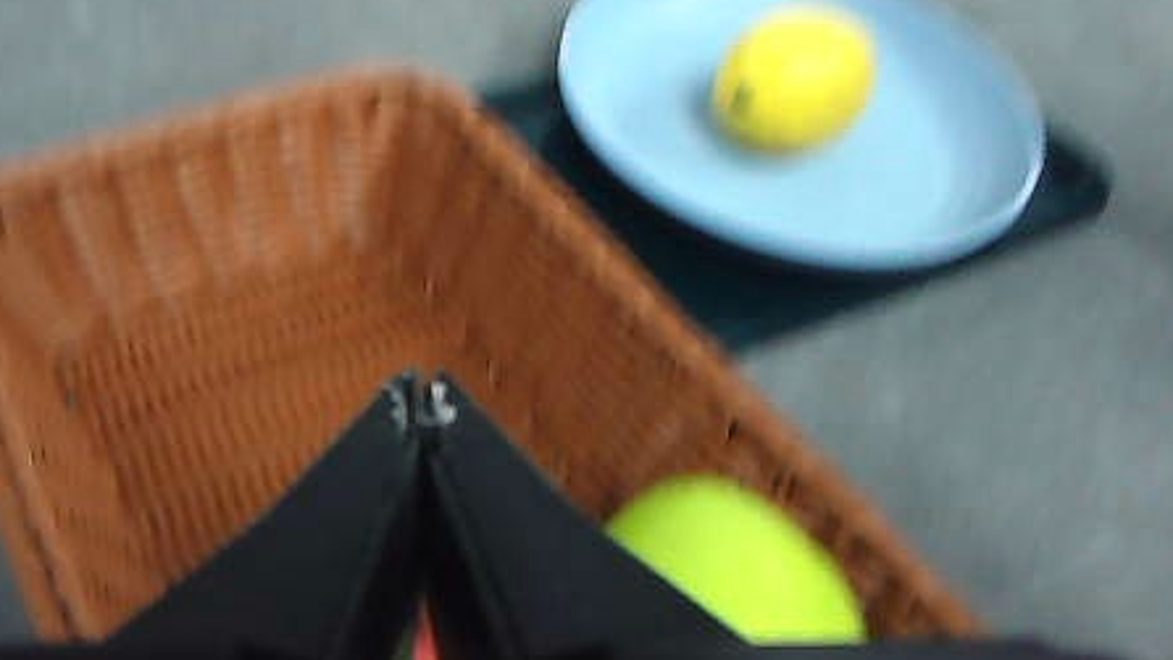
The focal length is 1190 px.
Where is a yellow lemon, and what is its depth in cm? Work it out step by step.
Pixel: (798, 77)
Endpoints: (734, 46), (861, 109)
Size in pixels = √((861 - 734)² + (109 - 46)²) = 142 px
Physical size ≈ 5.7 cm
Distance from the camera = focal length · physical size / size in pixels = 1190 · 5.7 / 142 = 47.8 cm
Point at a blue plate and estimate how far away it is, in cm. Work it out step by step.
Pixel: (932, 172)
Endpoints: (567, 29), (1031, 183)
Size in pixels = √((1031 - 567)² + (183 - 29)²) = 489 px
Physical size ≈ 19.8 cm
Distance from the camera = focal length · physical size / size in pixels = 1190 · 19.8 / 489 = 48.2 cm
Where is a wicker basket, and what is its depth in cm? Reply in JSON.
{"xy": [167, 303], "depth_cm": 41.7}
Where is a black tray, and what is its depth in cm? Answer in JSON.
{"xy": [745, 295], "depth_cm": 44.9}
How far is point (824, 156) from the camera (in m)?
0.515
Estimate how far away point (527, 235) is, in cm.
39.0
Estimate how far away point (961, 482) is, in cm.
39.5
